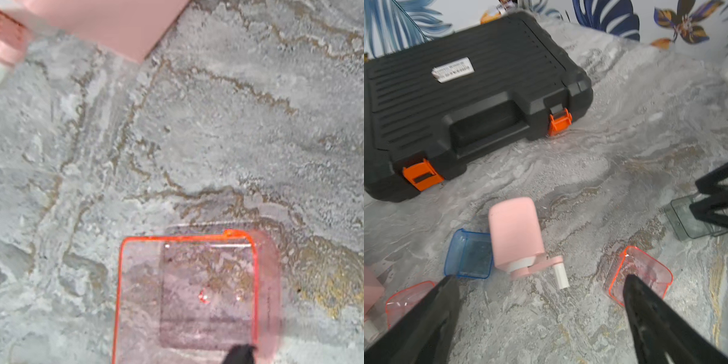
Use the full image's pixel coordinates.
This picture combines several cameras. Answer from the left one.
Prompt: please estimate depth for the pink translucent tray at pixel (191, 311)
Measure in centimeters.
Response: 23.3 cm

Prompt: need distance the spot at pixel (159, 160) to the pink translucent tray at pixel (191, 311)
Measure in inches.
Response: 2.6 in

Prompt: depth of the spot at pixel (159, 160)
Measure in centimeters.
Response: 24.6 cm

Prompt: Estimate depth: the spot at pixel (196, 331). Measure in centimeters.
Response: 23.1 cm

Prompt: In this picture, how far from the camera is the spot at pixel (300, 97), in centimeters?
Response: 21.5 cm

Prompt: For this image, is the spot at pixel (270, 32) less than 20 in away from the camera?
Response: yes

